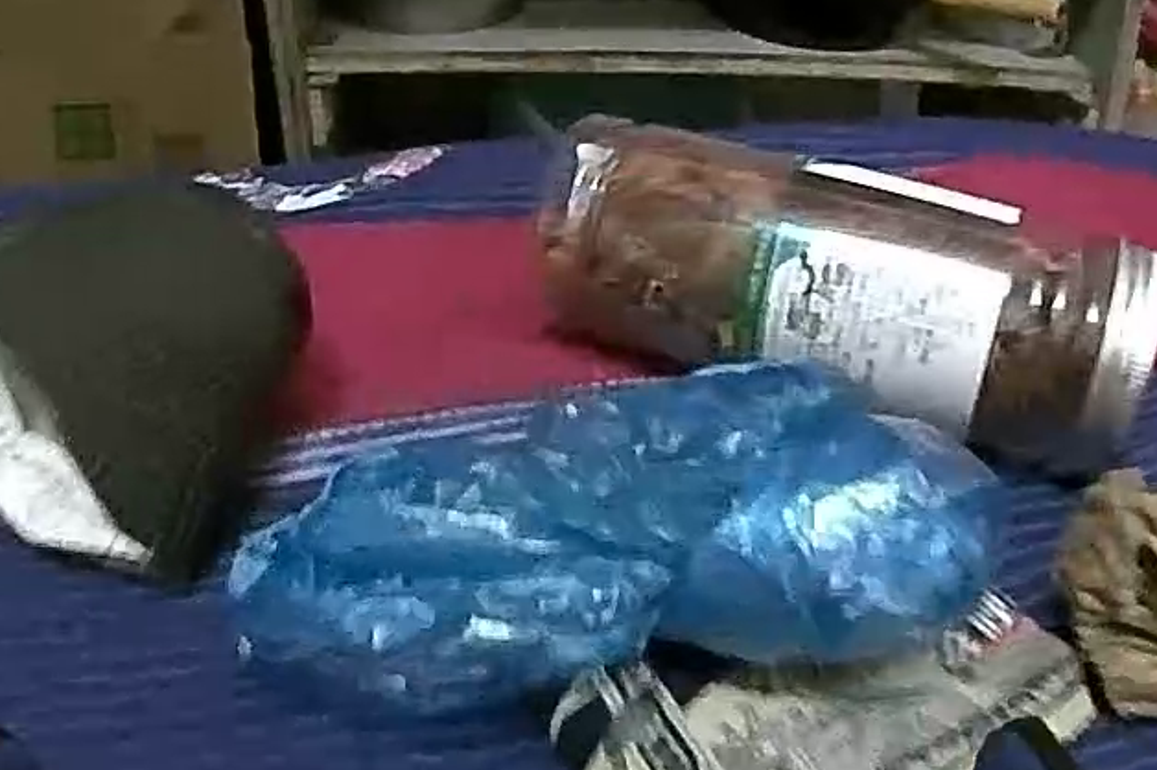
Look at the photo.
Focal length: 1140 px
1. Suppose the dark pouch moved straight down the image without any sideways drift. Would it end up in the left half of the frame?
yes
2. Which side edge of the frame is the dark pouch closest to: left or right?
left
